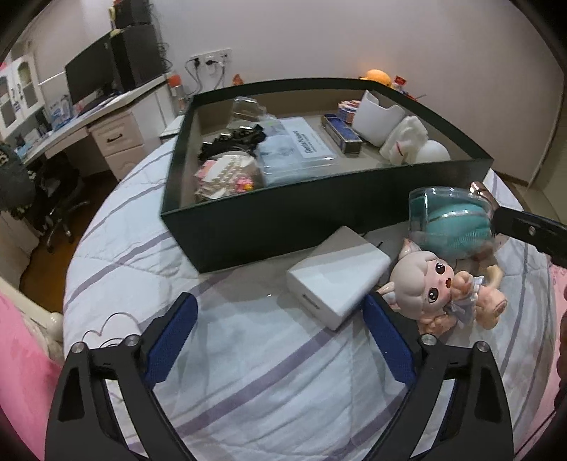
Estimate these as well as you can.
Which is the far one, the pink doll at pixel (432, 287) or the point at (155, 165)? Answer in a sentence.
Out of the pink doll at pixel (432, 287) and the point at (155, 165), the one further from the camera is the point at (155, 165).
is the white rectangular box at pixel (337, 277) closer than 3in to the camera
no
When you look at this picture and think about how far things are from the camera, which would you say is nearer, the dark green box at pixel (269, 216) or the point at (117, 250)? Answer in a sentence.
Of the dark green box at pixel (269, 216) and the point at (117, 250), the shallower in depth is the dark green box at pixel (269, 216).
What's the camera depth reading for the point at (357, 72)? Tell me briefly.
The point at (357, 72) appears at a camera distance of 38.0in.
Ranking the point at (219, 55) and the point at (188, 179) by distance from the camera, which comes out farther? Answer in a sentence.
Measured from the camera, the farther of the point at (219, 55) and the point at (188, 179) is the point at (219, 55).
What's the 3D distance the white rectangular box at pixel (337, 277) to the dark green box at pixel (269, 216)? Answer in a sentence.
As the crow flies, the white rectangular box at pixel (337, 277) to the dark green box at pixel (269, 216) is 1.8in.
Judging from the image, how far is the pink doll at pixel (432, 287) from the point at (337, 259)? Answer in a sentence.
Taking depth into account, the pink doll at pixel (432, 287) and the point at (337, 259) are 2.1in apart.
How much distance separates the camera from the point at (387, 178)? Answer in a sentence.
Seen from the camera, the point at (387, 178) lies at a depth of 4.1in.
